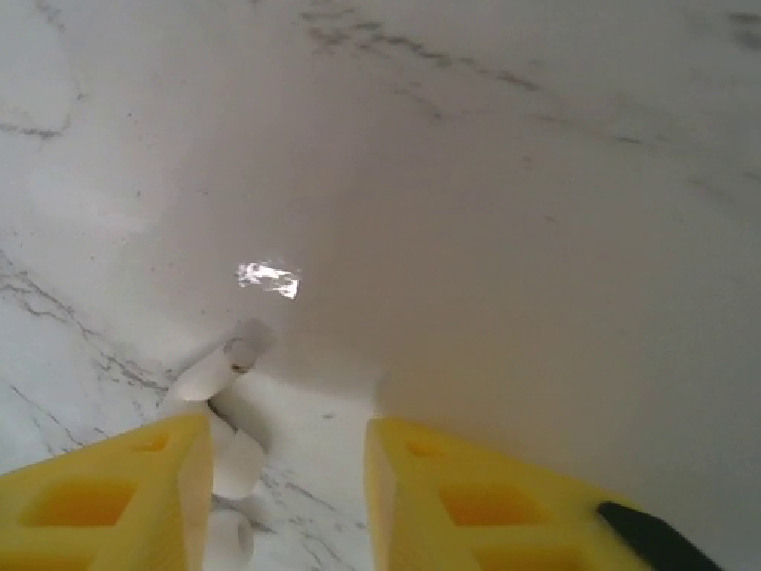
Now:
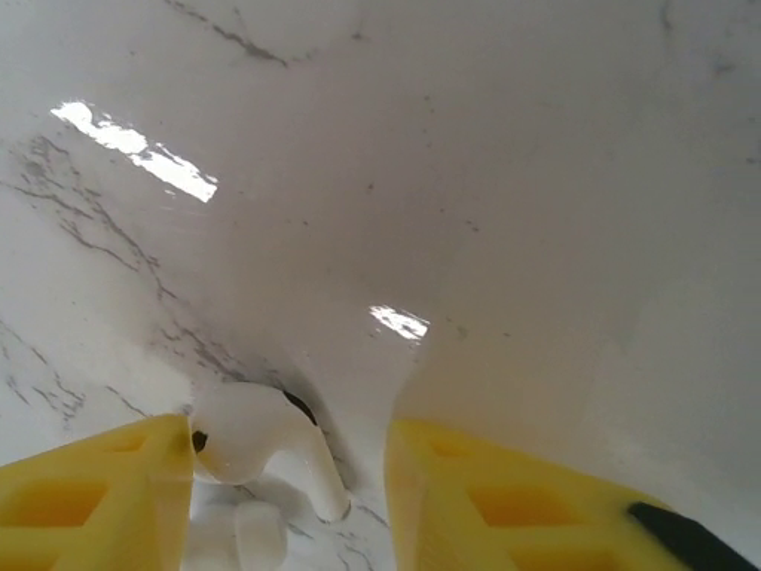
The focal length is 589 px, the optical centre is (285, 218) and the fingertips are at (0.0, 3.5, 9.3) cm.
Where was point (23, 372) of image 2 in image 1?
[51, 436]
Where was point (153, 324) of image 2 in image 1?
[92, 361]
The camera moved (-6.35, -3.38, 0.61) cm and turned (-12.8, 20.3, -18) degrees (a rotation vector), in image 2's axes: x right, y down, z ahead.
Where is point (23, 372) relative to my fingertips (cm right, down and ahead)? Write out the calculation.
Match in image 1: (51, 436)
Lens distortion: small
Corrected for the turn = (51, 436) rotated by (12.8, -20.3, 18) degrees = (-274, 198)
Disparity in x = -274 - 23 = -297 px
Pixels from centre = -274 - 285 = -559 px
Depth = (focal length · move right - pixels from centre · move ahead) / disparity = (589 · (-6.35) - (-559) · 0.61) / (-297) = (-3740.15 - (-340.99)) / (-297) = -3399.16 / (-297) = 11.4 cm
Right of the camera = (x - centre x) · depth / focal length = (23 - 285) · 11.4 / 589 = -5.1 cm
Down from the camera = (y - centre y) · depth / focal length = (372 - 218) · 11.4 / 589 = 3.0 cm
Offset = (right, down, depth) - fingertips = (-5.1, 3.0, 11.4) - (0.0, 3.5, 9.3) = (-5.1, -0.5, 2.1) cm
Is that point where the fingertips would close? no
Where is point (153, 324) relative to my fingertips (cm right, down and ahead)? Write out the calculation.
Match in image 1: (92, 361)
Lens distortion: small
Corrected for the turn = (92, 361) rotated by (12.8, -20.3, 18) degrees = (-196, 127)
Disparity in x = -196 - 153 = -349 px
Pixels from centre = -196 - 285 = -481 px
Depth = (focal length · move right - pixels from centre · move ahead) / disparity = (589 · (-6.35) - (-481) · 0.61) / (-349) = (-3740.15 - (-293.41)) / (-349) = -3446.74 / (-349) = 9.9 cm
Right of the camera = (x - centre x) · depth / focal length = (153 - 285) · 9.9 / 589 = -2.2 cm
Down from the camera = (y - centre y) · depth / focal length = (324 - 218) · 9.9 / 589 = 1.8 cm
Offset = (right, down, depth) - fingertips = (-2.2, 1.8, 9.9) - (0.0, 3.5, 9.3) = (-2.2, -1.7, 0.6) cm
Is that point where the fingertips would close? maybe
